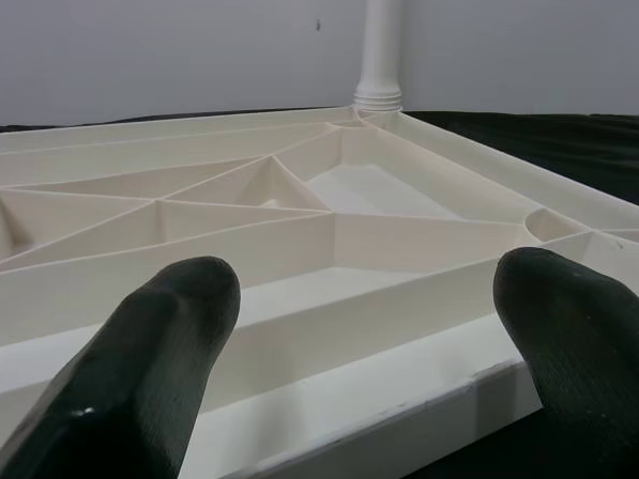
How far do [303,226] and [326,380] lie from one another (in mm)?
77

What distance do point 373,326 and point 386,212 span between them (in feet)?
0.431

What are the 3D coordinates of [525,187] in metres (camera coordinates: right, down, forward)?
(0.129, -0.033, 0.269)

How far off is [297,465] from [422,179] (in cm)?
24.1

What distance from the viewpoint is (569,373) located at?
0.237ft

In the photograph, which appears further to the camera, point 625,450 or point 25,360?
point 25,360

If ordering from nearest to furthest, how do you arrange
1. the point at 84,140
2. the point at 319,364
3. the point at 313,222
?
the point at 319,364 < the point at 313,222 < the point at 84,140

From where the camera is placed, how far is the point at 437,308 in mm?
159

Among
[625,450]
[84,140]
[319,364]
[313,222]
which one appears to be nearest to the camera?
[625,450]

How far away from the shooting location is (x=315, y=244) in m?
0.204

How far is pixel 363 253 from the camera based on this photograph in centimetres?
20.9

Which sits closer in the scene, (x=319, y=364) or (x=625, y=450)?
(x=625, y=450)

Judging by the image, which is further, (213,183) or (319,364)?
(213,183)

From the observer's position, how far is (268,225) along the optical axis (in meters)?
0.192

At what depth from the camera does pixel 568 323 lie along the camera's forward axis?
2.87 inches

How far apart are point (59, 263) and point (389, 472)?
134mm

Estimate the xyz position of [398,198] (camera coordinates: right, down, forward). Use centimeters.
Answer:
(5.3, -2.8, 29.1)

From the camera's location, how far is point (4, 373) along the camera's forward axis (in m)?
0.143

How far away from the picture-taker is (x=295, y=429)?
0.120 meters

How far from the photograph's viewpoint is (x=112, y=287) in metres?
0.168

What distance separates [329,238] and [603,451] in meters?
0.150

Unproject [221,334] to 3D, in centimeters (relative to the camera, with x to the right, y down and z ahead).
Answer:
(-2.1, 2.0, 9.2)

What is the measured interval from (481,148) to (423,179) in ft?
0.159
